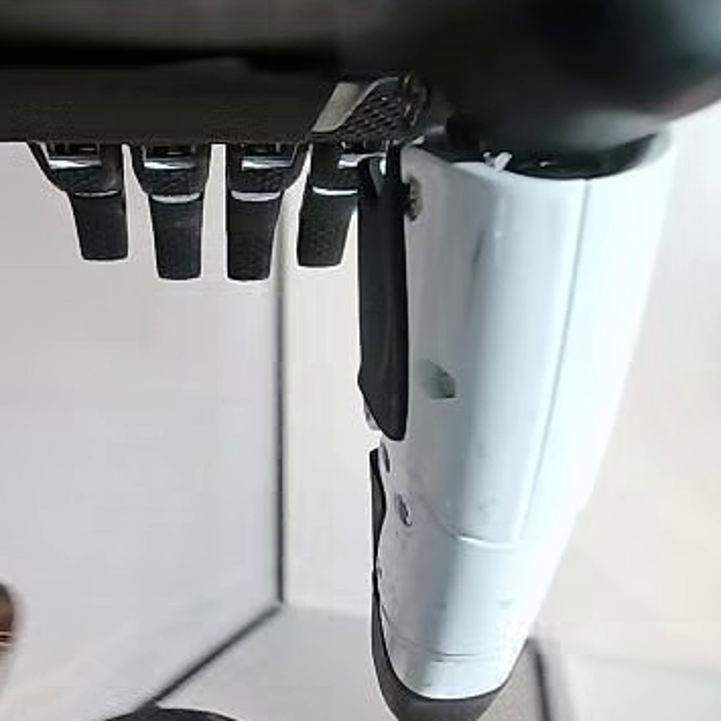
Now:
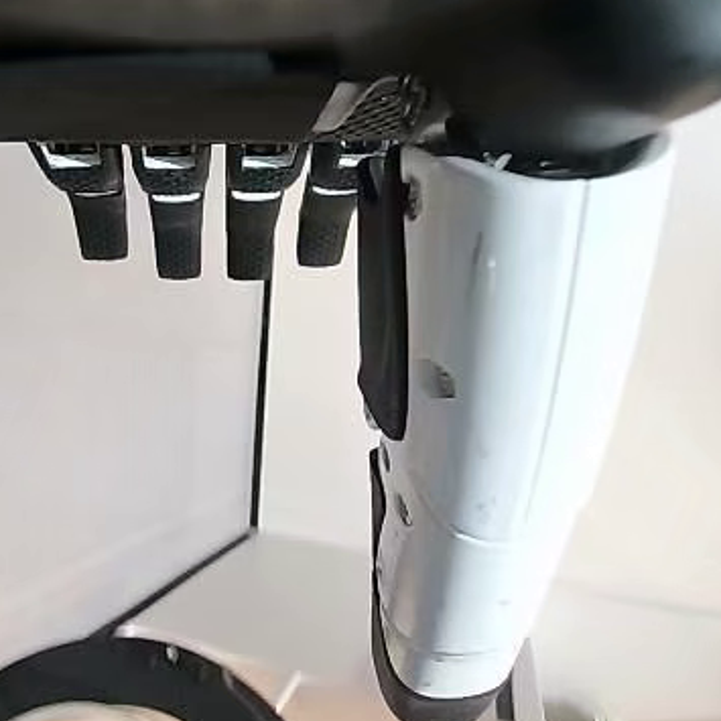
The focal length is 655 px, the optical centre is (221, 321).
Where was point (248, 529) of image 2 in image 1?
[277, 602]
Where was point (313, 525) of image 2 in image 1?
[343, 597]
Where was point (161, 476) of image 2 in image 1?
[190, 549]
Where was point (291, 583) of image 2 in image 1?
[324, 659]
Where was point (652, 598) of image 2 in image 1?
[697, 666]
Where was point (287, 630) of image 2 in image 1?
[323, 707]
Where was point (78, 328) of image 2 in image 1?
[110, 402]
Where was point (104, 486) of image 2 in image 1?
[136, 560]
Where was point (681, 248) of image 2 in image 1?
[691, 310]
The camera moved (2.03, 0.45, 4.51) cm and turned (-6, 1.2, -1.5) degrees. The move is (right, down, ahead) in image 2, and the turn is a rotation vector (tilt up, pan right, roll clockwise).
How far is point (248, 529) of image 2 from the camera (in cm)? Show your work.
In image 1: (277, 602)
Lens distortion: small
Without the rotation = (277, 602) rotated by (6, -1.2, 1.5) degrees = (255, 525)
Parallax in x = 255 - 248 = 7 px, too small to triangulate
Depth by eye ~ 160.3 cm
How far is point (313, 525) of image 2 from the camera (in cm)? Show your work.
In image 1: (343, 597)
Lens distortion: small
Without the rotation = (343, 597) rotated by (6, -1.2, 1.5) degrees = (318, 521)
Parallax in x = 318 - 313 = 5 px, too small to triangulate
Depth by eye ~ 160.0 cm
